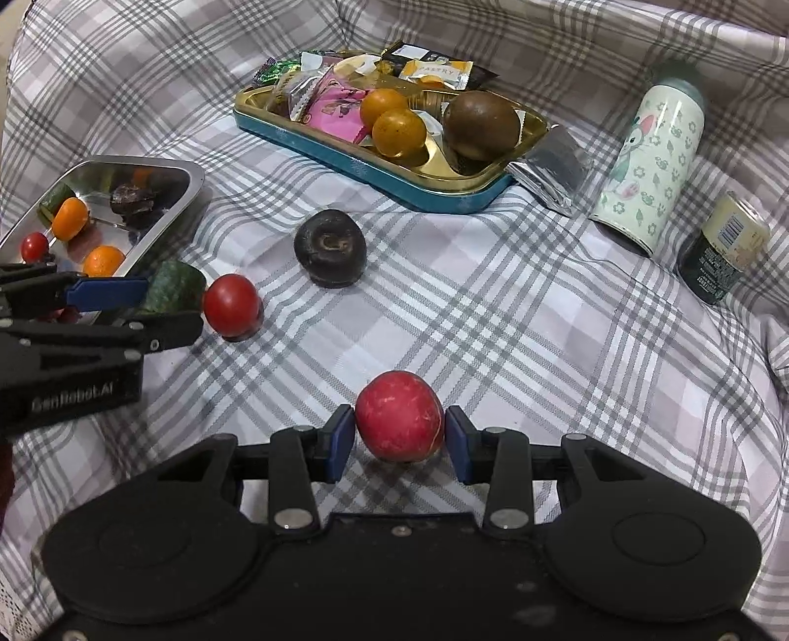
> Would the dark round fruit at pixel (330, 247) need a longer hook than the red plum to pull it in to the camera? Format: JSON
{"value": "yes"}
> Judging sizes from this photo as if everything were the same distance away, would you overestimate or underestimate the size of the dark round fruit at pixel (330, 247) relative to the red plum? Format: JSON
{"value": "underestimate"}
